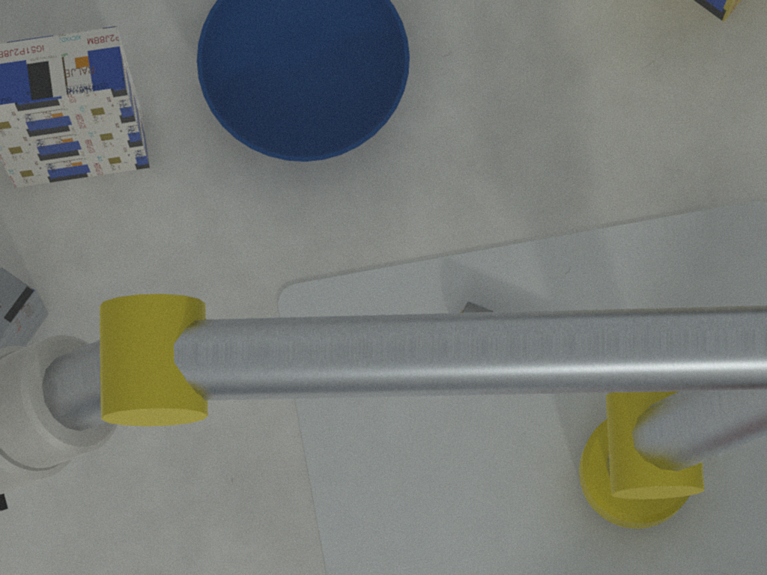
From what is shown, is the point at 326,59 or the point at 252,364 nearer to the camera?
the point at 252,364

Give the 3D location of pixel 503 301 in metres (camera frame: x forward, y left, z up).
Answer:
(1.752, -0.077, -0.009)

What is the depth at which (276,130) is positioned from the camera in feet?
5.80

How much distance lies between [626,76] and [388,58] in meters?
0.16

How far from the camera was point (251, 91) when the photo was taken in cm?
177.8

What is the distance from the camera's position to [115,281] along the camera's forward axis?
1.75 meters

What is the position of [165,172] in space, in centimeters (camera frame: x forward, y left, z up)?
(177.0, 14.1, 7.4)

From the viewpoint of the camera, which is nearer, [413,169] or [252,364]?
[252,364]

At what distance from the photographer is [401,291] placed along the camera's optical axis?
1752mm

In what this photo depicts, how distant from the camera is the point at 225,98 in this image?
1.76 meters

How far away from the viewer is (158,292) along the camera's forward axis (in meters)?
1.75

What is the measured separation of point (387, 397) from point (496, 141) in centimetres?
18.3

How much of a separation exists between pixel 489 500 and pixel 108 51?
37.5 cm

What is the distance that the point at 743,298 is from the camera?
5.751ft

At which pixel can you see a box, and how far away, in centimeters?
[69, 108], 161.6 centimeters

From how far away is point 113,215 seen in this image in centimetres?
176.4

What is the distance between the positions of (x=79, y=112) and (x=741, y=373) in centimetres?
48.4
